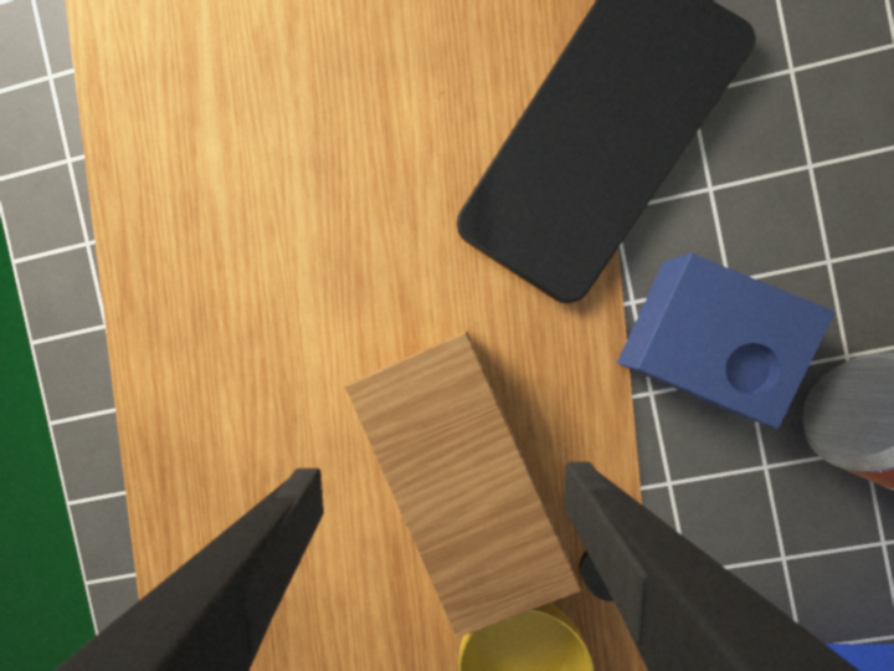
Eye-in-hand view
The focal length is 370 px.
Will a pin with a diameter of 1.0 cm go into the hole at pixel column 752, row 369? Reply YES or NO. YES
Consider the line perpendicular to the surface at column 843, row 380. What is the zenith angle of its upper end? 90°
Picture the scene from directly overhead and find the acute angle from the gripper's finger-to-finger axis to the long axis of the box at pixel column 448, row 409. 67°
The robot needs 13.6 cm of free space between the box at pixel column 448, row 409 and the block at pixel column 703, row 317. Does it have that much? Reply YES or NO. NO
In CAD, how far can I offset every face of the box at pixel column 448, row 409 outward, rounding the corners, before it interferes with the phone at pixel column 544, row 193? 3.7 cm
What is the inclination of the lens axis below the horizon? 86°
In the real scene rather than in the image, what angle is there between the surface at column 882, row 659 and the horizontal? 90°
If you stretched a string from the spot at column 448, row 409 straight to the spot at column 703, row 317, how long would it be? 11.8 cm
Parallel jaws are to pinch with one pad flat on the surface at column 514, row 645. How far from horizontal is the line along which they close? 90°
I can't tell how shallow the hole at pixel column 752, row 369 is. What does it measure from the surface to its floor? 0.6 cm
